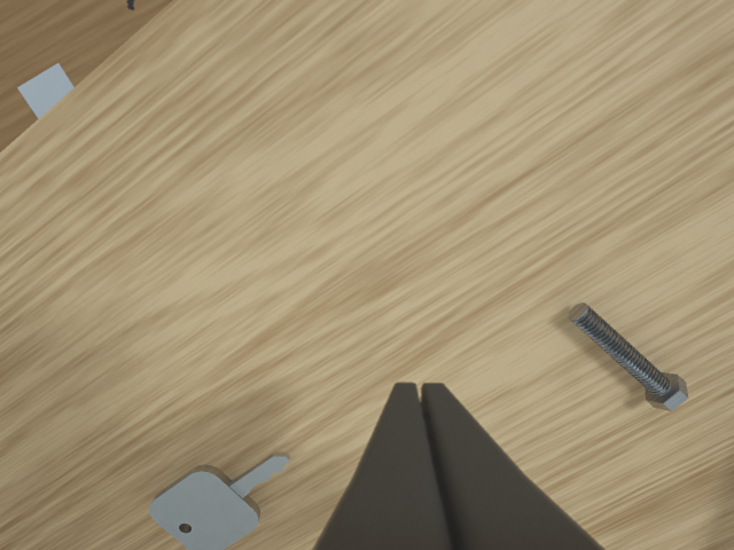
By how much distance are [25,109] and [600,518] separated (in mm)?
198

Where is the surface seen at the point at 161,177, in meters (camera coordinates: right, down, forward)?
(-0.051, -0.024, 0.121)

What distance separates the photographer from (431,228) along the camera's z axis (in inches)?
4.91

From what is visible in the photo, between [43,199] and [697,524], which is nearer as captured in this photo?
[43,199]

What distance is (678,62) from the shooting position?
0.366 ft

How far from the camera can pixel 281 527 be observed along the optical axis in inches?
6.19

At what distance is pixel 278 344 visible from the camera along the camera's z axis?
136mm

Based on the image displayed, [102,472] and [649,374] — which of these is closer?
[649,374]

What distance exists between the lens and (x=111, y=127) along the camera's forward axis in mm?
117

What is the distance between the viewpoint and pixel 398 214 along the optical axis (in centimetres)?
12.4

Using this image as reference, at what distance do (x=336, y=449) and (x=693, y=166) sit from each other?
122mm

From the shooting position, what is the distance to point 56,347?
13.7 cm

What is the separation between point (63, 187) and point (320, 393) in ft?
0.281

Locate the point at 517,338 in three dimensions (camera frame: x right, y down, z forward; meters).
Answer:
(0.041, 0.017, 0.135)

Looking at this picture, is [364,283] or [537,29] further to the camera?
[364,283]

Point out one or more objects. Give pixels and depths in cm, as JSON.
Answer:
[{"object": "bolt", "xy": [655, 382], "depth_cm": 13.1}, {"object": "key", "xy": [212, 504], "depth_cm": 15.1}]

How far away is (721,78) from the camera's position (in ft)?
0.369

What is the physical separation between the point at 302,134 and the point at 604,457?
0.419ft
